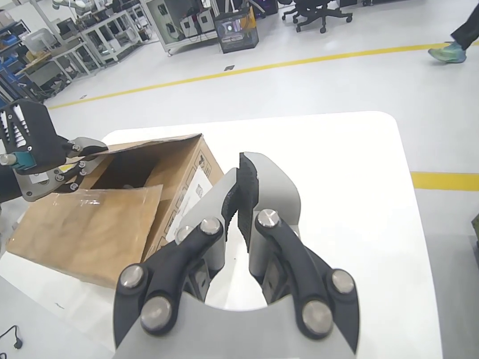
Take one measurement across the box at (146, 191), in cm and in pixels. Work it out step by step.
Actual span ≈ 27.7 cm
Endpoints: (45, 265), (207, 147)
Span in pixels = √((207 - 45)² + (265 - 147)²) = 200 px
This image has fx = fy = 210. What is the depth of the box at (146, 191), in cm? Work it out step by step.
Depth = focal length · actual span / span in pixels = 210 · 27.7 / 200 = 29.1 cm
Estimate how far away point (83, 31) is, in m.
3.895
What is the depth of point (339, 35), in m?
2.231
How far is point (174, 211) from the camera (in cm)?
28.6
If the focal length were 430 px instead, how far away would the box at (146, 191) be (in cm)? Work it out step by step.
Depth = focal length · actual span / span in pixels = 430 · 27.7 / 200 = 59.6 cm
